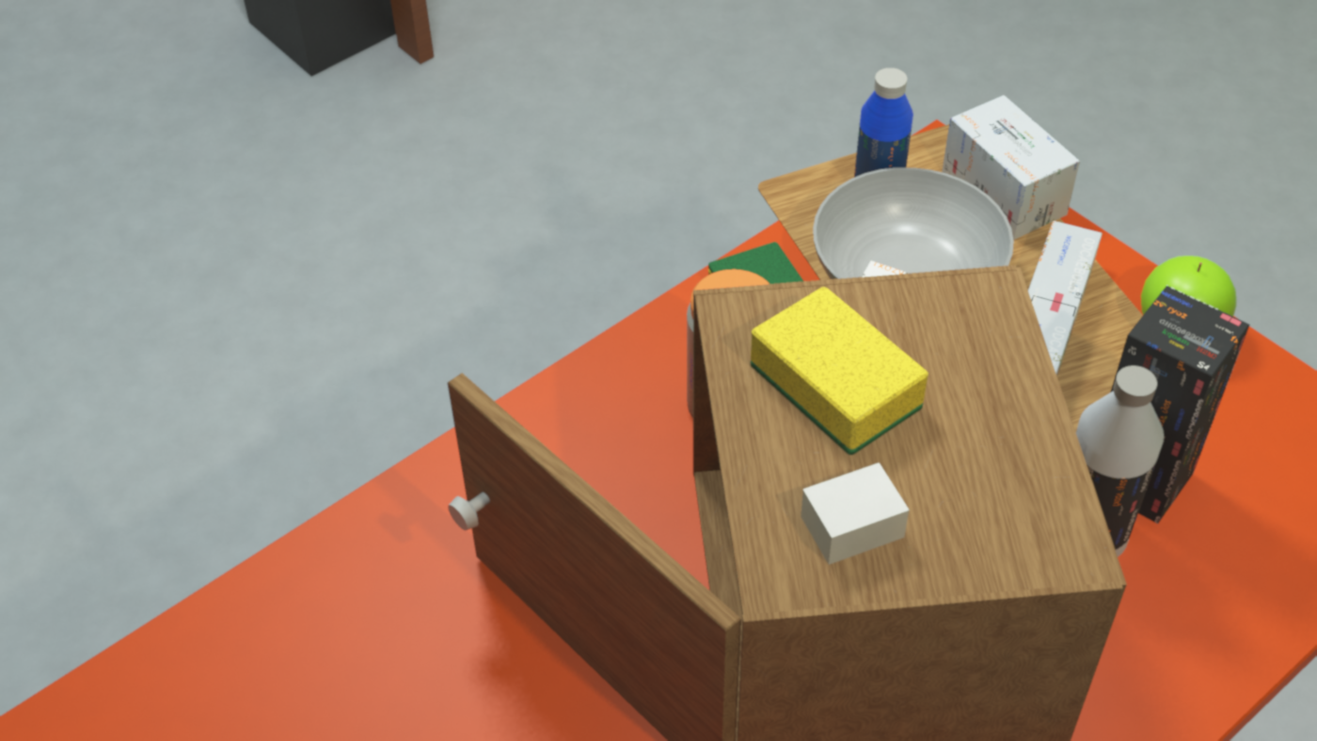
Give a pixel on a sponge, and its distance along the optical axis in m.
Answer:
(838, 370), 1.165 m

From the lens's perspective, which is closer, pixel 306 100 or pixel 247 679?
pixel 247 679

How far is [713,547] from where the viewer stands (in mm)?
1384

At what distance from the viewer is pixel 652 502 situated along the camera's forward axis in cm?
142.5

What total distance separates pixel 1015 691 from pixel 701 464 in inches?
14.24

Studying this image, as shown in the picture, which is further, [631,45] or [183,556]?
[631,45]

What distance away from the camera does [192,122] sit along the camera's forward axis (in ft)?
10.493

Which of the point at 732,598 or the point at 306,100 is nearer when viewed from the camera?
the point at 732,598

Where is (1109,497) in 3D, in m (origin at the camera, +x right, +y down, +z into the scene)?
(0.356, 0.101, 1.309)

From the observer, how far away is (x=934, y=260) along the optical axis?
160.4 cm

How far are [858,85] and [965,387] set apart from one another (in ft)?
6.980

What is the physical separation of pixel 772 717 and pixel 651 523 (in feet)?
0.908

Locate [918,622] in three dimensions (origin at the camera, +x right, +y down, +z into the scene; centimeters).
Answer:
(17.2, 16.7, 109.8)

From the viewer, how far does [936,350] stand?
1229mm

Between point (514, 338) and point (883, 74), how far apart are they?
134.6cm

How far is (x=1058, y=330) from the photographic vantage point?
1.492 meters

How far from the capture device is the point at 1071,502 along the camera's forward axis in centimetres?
113.6

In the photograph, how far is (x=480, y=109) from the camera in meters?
3.213

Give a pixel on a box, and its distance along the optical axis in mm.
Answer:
(1011,164), 1591 mm
